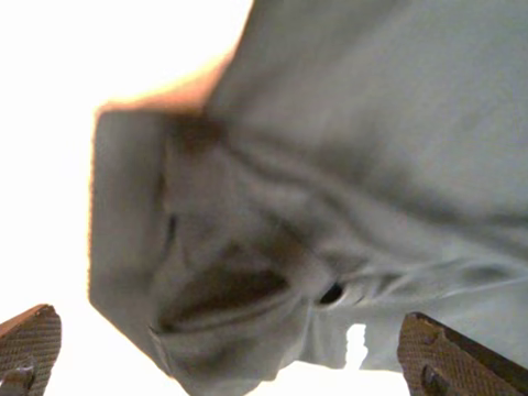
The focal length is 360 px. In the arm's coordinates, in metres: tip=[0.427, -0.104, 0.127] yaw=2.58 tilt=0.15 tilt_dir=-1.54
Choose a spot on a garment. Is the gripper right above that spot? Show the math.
Garment: pixel (361, 194)
Going straight down, the gripper lands at: (249, 185)
Offset right in the picture ~ 0.067 m
Offset up in the picture ~ -0.004 m
Picture right, in the arm's axes = (cos(yaw), sin(yaw)) = (cos(2.58), sin(2.58)) = (-0.846, 0.533)
Picture up, in the arm's axes = (-sin(yaw), cos(yaw)) = (-0.533, -0.846)
Move = offset right * picture right + offset up * picture up = 0.067 * (-0.846, 0.533) + (-0.004) * (-0.533, -0.846) = (-0.055, 0.039) m
Goal = tip + move = (0.427, -0.104) + (-0.055, 0.039) = (0.372, -0.065) m
Distance to move = sqrt((-0.055)**2 + 0.039**2) = 0.067 m
Lined up (within 0.02 m)? 0.067 >= 0.02, so no
